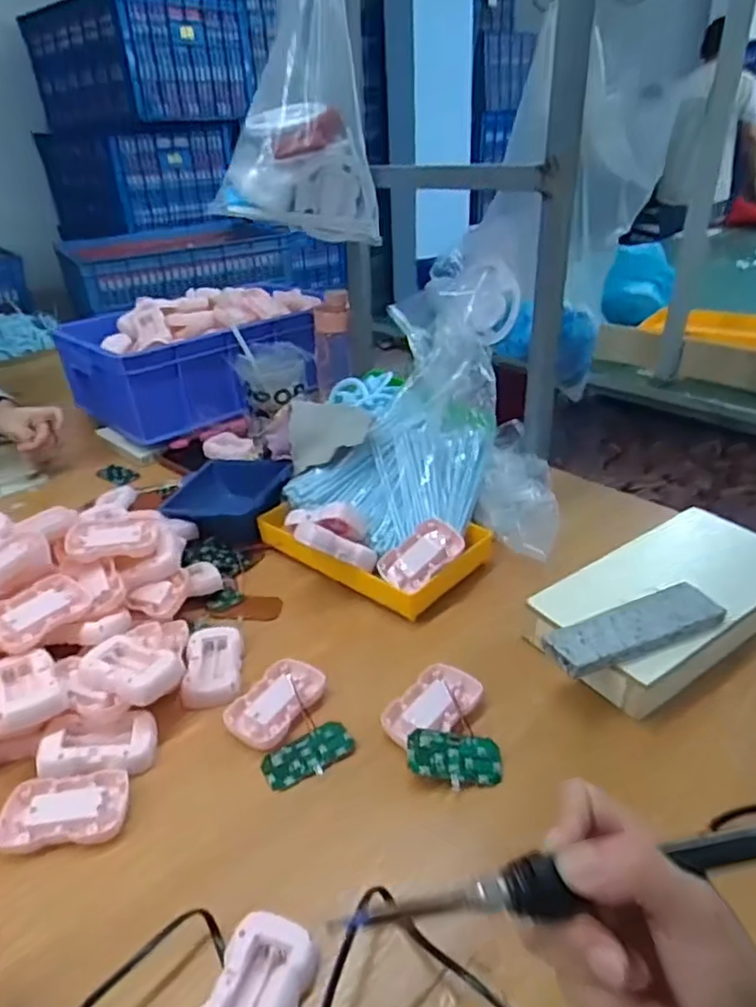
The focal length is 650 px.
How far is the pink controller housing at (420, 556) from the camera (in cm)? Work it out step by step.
Edges: (389, 584), (452, 528)
True size ≈ 8.9 cm
Apparent size = sqrt((452 - 389)^2 + (584 - 528)^2) = 84 px
Distance = focal length * true size / apparent size = 650 * 8.9 / 84 = 68.9 cm
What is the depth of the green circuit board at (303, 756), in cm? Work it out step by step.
Edges: (265, 780), (349, 733)
True size ≈ 7.7 cm
Apparent size = sqrt((349 - 265)^2 + (780 - 733)^2) = 96 px
Distance = focal length * true size / apparent size = 650 * 7.7 / 96 = 52.1 cm
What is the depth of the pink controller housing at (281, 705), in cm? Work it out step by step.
Edges: (237, 740), (316, 667)
True size ≈ 9.2 cm
Apparent size = sqrt((316 - 237)^2 + (740 - 667)^2) = 108 px
Distance = focal length * true size / apparent size = 650 * 9.2 / 108 = 55.4 cm
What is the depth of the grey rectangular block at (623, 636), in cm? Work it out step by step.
Edges: (555, 659), (714, 602)
True size ≈ 14.4 cm
Apparent size = sqrt((714 - 555)^2 + (659 - 602)^2) = 169 px
Distance = focal length * true size / apparent size = 650 * 14.4 / 169 = 55.4 cm
